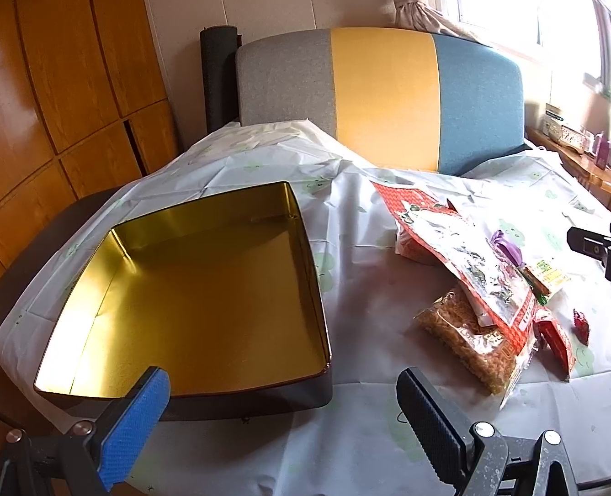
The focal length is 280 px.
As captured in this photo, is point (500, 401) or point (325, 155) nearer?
point (500, 401)

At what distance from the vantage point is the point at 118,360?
224mm

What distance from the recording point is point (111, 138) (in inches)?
35.29

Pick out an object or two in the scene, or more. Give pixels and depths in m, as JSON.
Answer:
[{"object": "gold tin", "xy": [193, 287], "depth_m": 0.296}]

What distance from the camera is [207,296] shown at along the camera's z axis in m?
0.28

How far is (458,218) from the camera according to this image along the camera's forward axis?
0.28 meters

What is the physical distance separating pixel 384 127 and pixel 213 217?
2.587 ft

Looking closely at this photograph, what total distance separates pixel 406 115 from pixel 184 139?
1.13 m

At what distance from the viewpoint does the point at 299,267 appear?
0.30 meters

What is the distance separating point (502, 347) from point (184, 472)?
272 mm

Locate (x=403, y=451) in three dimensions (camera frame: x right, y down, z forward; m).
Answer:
(0.072, 0.137, 0.148)

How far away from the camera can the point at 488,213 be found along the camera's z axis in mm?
381

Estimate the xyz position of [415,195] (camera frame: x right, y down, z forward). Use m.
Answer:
(0.122, -0.061, 0.295)

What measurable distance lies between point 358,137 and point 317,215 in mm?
711

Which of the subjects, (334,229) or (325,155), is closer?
(334,229)

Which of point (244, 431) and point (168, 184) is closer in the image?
point (244, 431)

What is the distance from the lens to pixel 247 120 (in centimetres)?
101.3

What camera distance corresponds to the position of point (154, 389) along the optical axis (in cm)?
8.5
